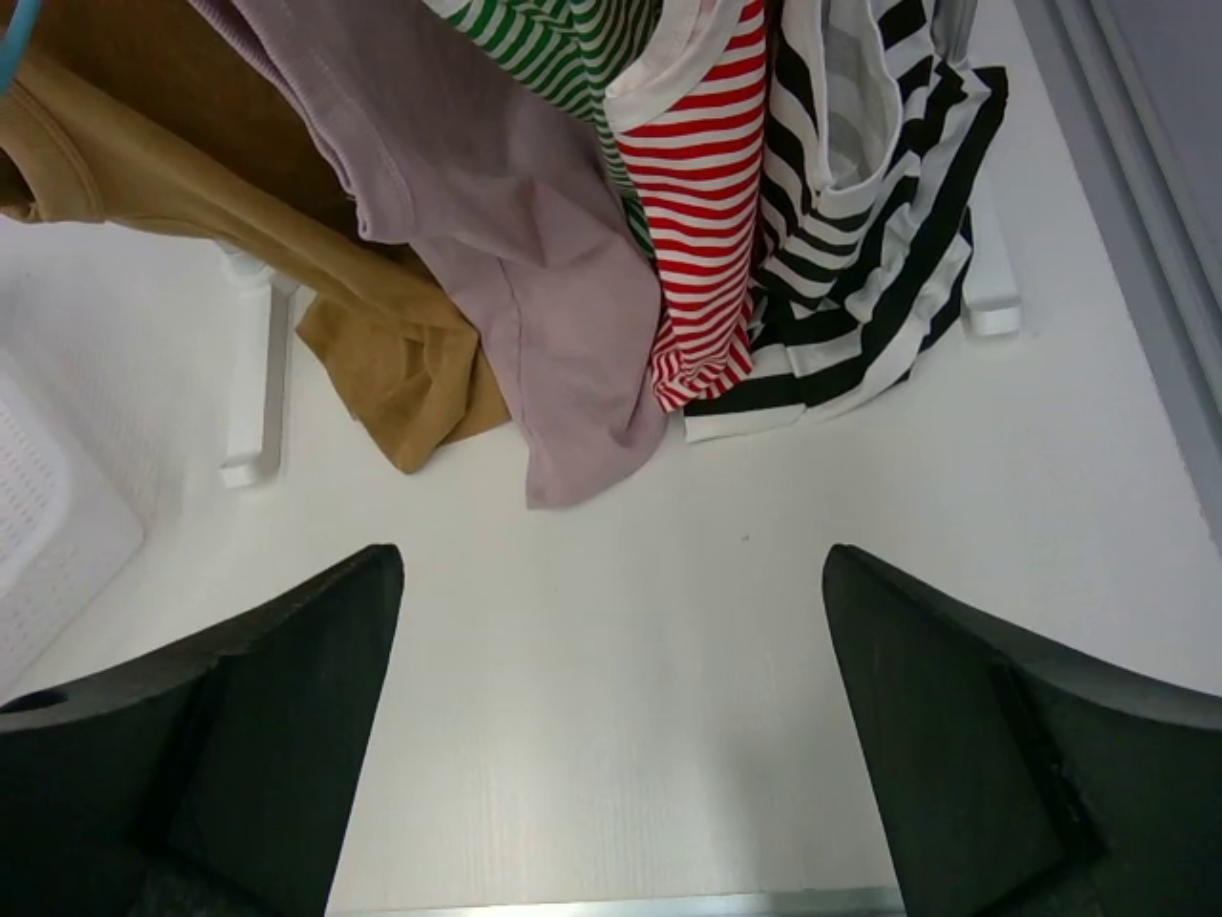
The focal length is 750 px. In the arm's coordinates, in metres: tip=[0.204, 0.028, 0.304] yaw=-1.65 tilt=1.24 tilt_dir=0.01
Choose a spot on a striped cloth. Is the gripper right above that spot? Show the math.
Striped cloth: pixel (684, 109)
Where the gripper would land: (742, 680)
Offset right in the image ≈ 0.011 m (measured in the arm's xy plane; from this camera angle, the point appears left of the landing spot)
Offset up in the image ≈ 0.182 m
Image right, in the arm's axes = (cos(yaw), sin(yaw)) = (cos(-1.65), sin(-1.65)) = (-0.079, -0.997)
Image up, in the arm's axes = (-sin(yaw), cos(yaw)) = (0.997, -0.079)
Move = offset right · image right + offset up · image up = 0.011 · (-0.079, -0.997) + 0.182 · (0.997, -0.079) = (0.181, -0.025) m
Goal = tip + move = (0.204, 0.028) + (0.181, -0.025) = (0.385, 0.003) m
Length of the move = √(0.181² + (-0.025)²) = 0.183 m
Lined up (within 0.02 m)? 0.183 ≥ 0.02, so no
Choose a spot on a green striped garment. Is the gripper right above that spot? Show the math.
Green striped garment: pixel (562, 48)
Where the gripper would land: (742, 680)
Offset right in the image ≈ -0.040 m
Offset up in the image ≈ 0.236 m
Image right, in the arm's axes = (cos(yaw), sin(yaw)) = (cos(-1.65), sin(-1.65)) = (-0.079, -0.997)
Image up, in the arm's axes = (-sin(yaw), cos(yaw)) = (0.997, -0.079)
Move = offset right · image right + offset up · image up = -0.040 · (-0.079, -0.997) + 0.236 · (0.997, -0.079) = (0.238, 0.021) m
Goal = tip + move = (0.204, 0.028) + (0.238, 0.021) = (0.442, 0.049) m
Length of the move = √(0.238² + 0.021²) = 0.239 m
Lined up (within 0.02 m)? 0.239 ≥ 0.02, so no
